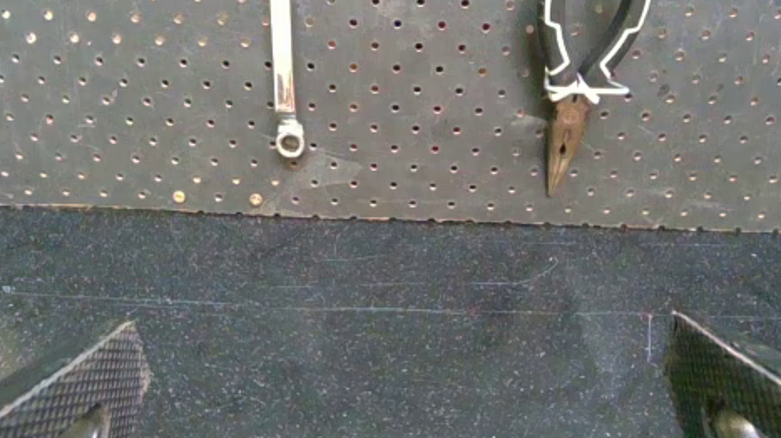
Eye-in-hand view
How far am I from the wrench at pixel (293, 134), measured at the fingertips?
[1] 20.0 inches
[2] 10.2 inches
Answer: 2
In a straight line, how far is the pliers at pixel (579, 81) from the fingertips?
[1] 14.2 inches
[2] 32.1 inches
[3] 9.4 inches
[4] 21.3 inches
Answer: 3
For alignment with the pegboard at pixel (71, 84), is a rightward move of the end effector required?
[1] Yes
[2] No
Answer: 2
